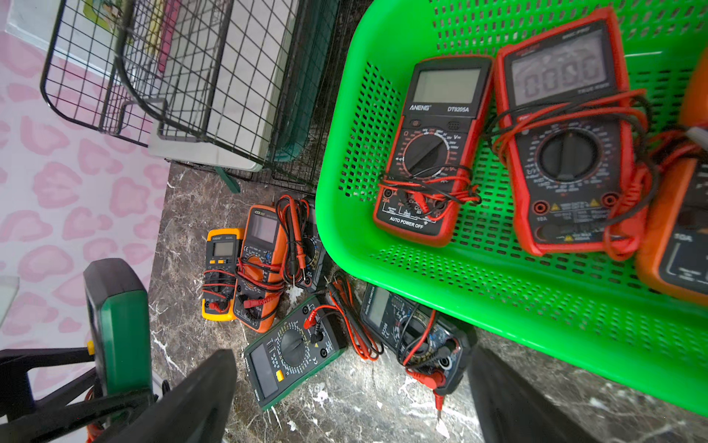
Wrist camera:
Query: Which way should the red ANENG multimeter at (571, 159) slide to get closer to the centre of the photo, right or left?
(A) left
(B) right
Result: A
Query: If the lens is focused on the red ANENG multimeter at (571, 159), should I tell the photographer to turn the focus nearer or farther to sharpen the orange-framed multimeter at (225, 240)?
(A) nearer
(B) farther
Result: B
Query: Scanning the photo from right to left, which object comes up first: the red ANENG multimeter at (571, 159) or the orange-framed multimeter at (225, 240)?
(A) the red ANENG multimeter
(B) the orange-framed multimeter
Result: A
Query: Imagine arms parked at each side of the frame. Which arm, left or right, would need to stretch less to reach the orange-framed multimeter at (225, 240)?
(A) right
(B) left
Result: B
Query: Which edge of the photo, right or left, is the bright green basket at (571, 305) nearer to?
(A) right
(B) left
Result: A
